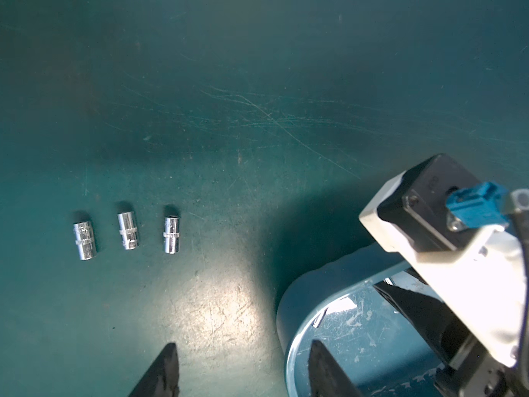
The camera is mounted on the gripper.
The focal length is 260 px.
Input: Is the short socket @ (172, 220) left or right of the robot hand?
Output: left
Input: How much further along its pointing direction must the tool tip go to reach the level of the short socket @ (172, 220)? Measure in centimeters. No need to be exact. Just the number.
Output: 10
